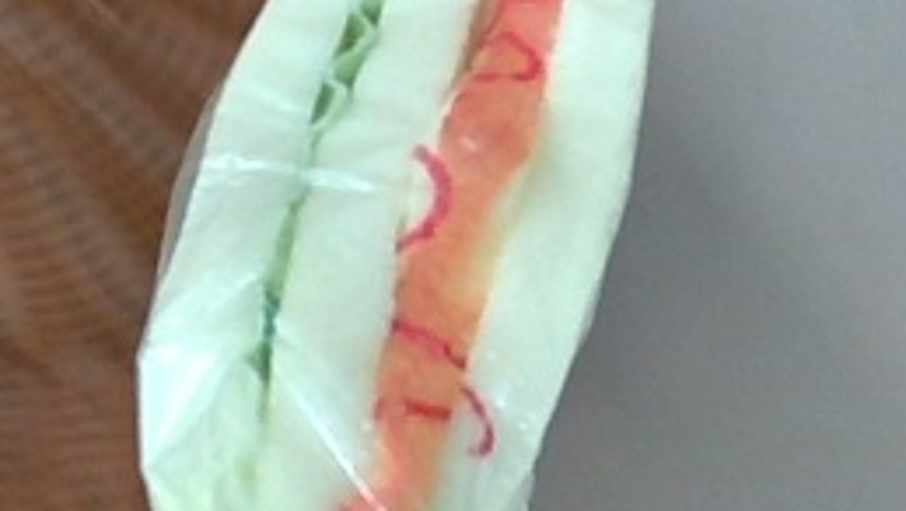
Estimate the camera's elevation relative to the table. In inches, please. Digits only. 11.4
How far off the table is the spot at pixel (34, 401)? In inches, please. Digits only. 0.8
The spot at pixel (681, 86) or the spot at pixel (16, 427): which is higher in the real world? spot at pixel (16, 427)
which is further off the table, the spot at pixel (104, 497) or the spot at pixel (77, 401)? spot at pixel (104, 497)
